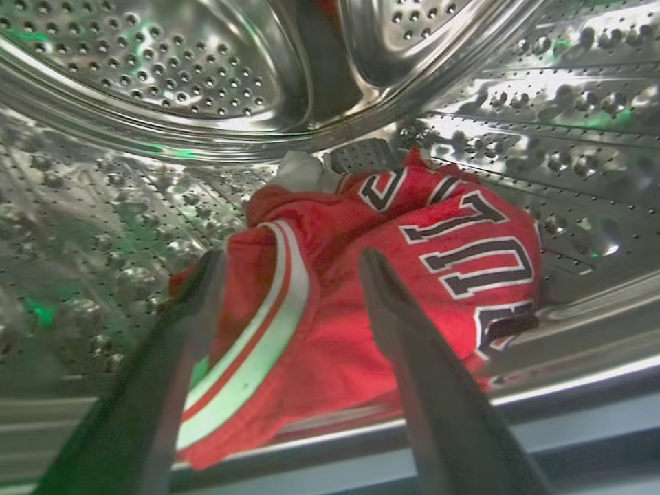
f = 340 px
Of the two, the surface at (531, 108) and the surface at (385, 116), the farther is the surface at (385, 116).
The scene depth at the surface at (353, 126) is 380 millimetres.
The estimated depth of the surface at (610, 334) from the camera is 154 millimetres.
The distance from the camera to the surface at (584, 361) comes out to 152 millimetres.
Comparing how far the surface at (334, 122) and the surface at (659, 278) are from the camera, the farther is the surface at (334, 122).
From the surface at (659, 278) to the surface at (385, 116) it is 283 millimetres.
